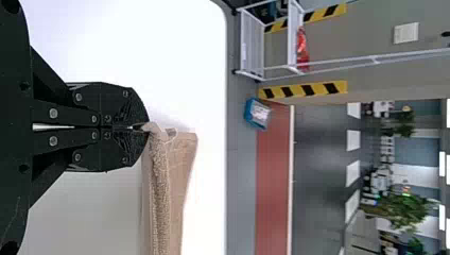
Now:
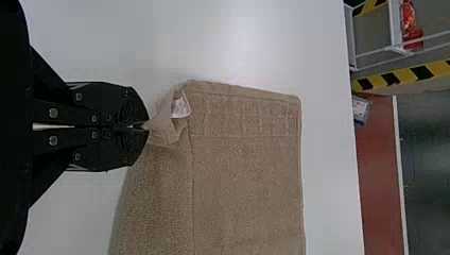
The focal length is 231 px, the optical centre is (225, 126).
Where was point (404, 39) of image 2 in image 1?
[297, 61]
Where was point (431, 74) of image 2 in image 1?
[313, 92]
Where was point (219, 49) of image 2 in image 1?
[83, 61]
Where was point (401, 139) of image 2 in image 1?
[295, 142]
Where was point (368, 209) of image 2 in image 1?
[263, 201]
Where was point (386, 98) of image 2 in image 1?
[285, 107]
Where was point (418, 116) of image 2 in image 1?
[308, 124]
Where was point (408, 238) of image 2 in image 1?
[291, 223]
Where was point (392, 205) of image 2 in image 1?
[282, 197]
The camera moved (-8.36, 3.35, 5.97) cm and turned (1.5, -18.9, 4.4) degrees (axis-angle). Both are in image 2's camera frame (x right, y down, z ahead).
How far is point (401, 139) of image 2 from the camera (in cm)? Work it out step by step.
Same point in image 1: (295, 142)
Lens distortion: small
Corrected for the turn = (295, 142) rotated by (-1.5, 18.9, -4.4) degrees = (393, 142)
Parallax in x = 393 - 401 = -8 px, too small to triangulate
Depth: about 255.2 cm
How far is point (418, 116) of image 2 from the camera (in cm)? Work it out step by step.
Same point in image 1: (308, 124)
Lens distortion: small
Corrected for the turn = (308, 124) rotated by (-1.5, 18.9, -4.4) degrees = (409, 119)
Parallax in x = 409 - 418 = -9 px, too small to triangulate
Depth: about 286.6 cm
